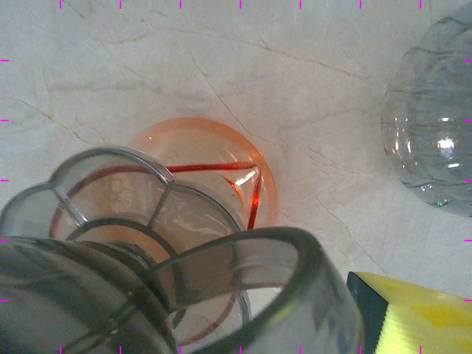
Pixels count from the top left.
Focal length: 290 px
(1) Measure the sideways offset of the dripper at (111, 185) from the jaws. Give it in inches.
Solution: 1.7 to the left
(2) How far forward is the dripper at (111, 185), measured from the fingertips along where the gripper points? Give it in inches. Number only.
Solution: 0.7
